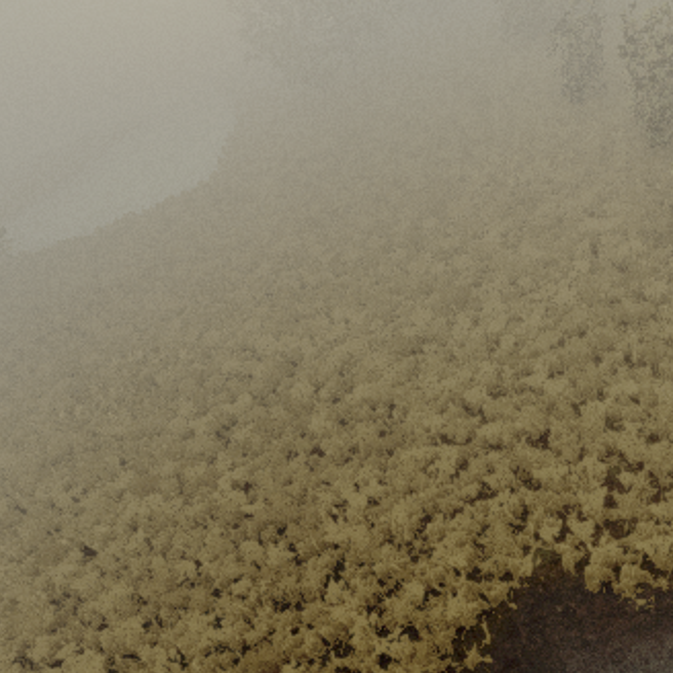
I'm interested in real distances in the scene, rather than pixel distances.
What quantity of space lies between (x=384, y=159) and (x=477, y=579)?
23.6 metres

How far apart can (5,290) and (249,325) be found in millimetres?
21231

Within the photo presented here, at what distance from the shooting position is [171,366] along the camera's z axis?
2067 centimetres

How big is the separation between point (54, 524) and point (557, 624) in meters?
13.0

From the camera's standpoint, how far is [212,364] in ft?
66.5

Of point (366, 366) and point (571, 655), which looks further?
point (366, 366)

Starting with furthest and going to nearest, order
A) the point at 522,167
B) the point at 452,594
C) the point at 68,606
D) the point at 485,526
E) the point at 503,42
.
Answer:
the point at 503,42
the point at 522,167
the point at 68,606
the point at 485,526
the point at 452,594

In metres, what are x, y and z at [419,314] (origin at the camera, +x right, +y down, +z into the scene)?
(2.22, -0.46, 17.22)

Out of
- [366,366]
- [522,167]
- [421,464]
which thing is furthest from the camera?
[522,167]

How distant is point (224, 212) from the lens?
3317cm

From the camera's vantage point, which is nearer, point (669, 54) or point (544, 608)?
point (544, 608)

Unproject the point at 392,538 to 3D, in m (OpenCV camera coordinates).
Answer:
(1.07, 3.81, 11.81)

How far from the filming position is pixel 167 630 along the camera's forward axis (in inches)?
462

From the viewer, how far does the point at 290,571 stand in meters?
11.9

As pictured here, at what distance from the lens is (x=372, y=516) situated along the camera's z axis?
1236cm

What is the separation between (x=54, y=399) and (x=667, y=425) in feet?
63.5

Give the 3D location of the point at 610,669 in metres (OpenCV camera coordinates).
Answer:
(3.80, 4.62, 8.16)

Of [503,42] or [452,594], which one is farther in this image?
[503,42]

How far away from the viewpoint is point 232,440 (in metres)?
16.6

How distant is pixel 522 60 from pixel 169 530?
3033cm

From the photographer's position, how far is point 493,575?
10.2 meters
